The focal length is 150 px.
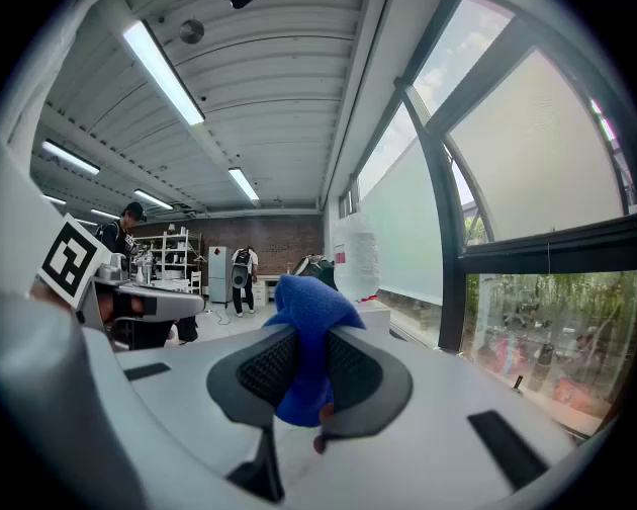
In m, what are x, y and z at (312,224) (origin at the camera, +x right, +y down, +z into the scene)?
(-0.162, -0.901, 4.395)

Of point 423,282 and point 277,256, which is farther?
point 277,256

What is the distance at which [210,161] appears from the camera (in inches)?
84.78

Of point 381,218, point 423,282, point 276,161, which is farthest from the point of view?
point 276,161

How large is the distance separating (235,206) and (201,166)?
193.4 centimetres

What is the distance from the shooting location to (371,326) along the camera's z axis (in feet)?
2.252

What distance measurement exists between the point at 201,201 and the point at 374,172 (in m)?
4.553

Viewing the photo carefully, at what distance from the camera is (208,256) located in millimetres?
3997

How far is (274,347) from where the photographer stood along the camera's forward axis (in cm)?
7.2

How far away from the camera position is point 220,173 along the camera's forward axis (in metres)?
2.564

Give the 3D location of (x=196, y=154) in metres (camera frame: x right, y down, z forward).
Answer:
(-2.078, -1.708, 1.891)

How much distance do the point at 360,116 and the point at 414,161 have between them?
33.29 inches

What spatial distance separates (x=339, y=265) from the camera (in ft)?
2.615

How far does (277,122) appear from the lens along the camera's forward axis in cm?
158.8

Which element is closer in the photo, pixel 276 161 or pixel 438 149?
pixel 438 149

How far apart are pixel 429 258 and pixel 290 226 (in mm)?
3814

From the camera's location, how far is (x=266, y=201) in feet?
13.638

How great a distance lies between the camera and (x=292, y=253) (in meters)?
4.246

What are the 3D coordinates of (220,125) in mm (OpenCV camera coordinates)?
(-1311, -1729, 1460)

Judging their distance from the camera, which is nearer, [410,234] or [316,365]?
[316,365]

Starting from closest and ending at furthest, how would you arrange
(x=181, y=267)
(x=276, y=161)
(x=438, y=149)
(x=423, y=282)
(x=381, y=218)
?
1. (x=438, y=149)
2. (x=423, y=282)
3. (x=381, y=218)
4. (x=276, y=161)
5. (x=181, y=267)

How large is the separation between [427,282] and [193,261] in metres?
5.289

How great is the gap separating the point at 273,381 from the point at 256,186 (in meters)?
3.915
